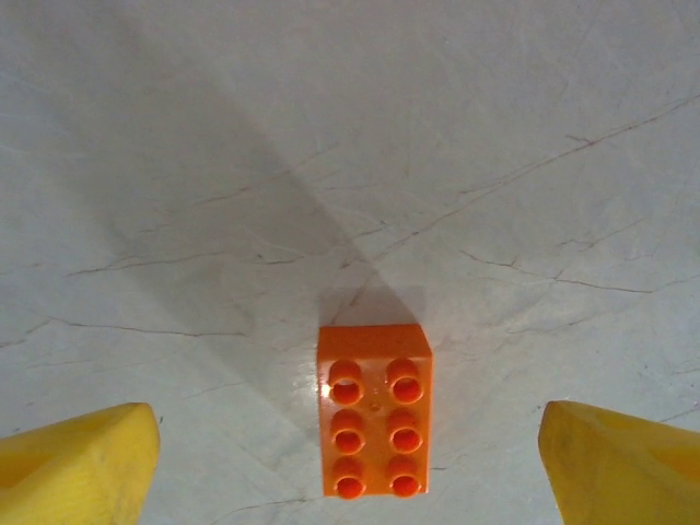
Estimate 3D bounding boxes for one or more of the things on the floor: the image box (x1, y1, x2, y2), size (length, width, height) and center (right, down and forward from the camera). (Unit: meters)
1. orange toy brick: [317, 325, 432, 499], [0.046, 0.031, 0.023], [0.007, 0.044, 0.128] m

